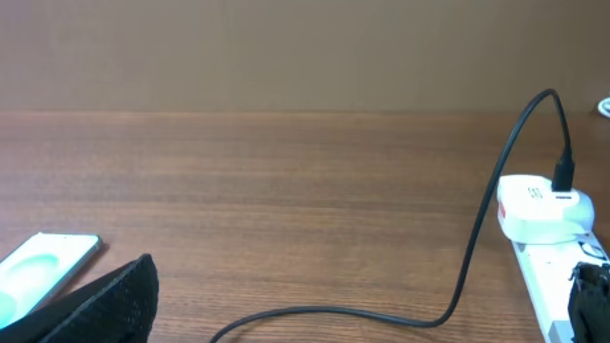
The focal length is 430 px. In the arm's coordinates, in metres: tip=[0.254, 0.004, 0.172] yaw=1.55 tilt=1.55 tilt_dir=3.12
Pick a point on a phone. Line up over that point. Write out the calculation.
Phone: pixel (32, 273)
Spot straight below the gripper: below the picture
Offset right in the picture ≈ -0.272 m
Offset up in the picture ≈ 0.185 m
Picture right, in the arm's axes = (cos(yaw), sin(yaw)) = (cos(1.55), sin(1.55)) = (0.021, 1.000)
Picture up, in the arm's axes = (-sin(yaw), cos(yaw)) = (-1.000, 0.021)
Move = offset right * picture right + offset up * picture up = -0.272 * (0.021, 1.000) + 0.185 * (-1.000, 0.021) = (-0.191, -0.268) m
New position = tip + move = (0.254, 0.004) + (-0.191, -0.268) = (0.063, -0.264) m
Distance to move = sqrt((-0.191)^2 + (-0.268)^2) = 0.329 m
Lined up already (within 0.02 m)? 0.329 >= 0.02, so no
